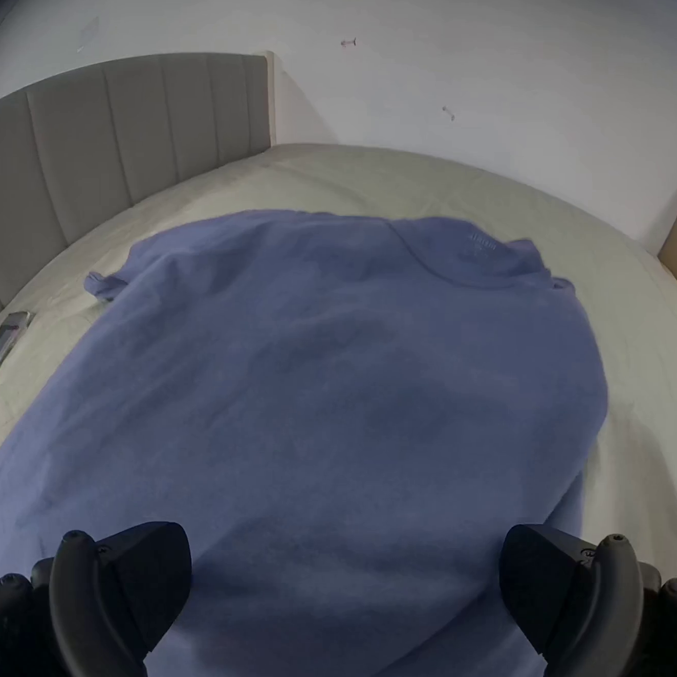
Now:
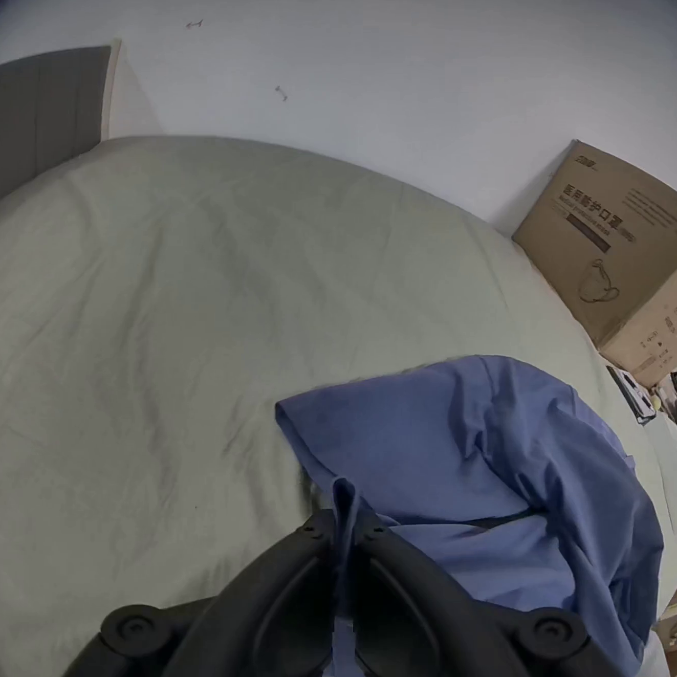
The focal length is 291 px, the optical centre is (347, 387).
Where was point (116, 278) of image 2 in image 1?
hidden
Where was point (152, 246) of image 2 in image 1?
hidden
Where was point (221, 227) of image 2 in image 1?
[489, 229]
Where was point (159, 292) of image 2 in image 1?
hidden
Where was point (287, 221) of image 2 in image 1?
[529, 232]
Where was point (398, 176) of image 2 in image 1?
[559, 196]
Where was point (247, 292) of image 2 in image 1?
hidden
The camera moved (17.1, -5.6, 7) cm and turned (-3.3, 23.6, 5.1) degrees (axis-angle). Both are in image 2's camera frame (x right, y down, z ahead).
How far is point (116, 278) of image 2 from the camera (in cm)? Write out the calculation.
In image 1: hidden, so can't triangulate
Depth: about 19.2 cm
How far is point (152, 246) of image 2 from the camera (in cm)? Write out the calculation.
In image 1: hidden, so can't triangulate
Depth: about 22.8 cm
